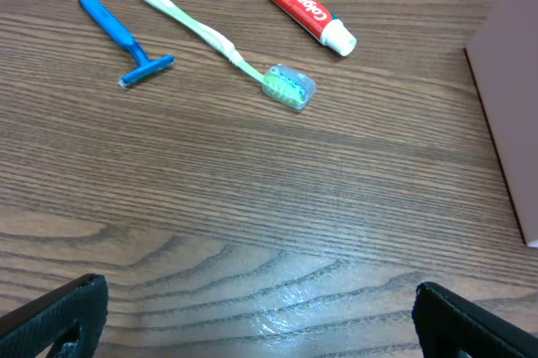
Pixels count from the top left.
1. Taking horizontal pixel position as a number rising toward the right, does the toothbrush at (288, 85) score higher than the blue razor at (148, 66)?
yes
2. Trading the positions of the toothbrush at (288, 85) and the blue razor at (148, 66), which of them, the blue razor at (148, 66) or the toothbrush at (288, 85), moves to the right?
the blue razor
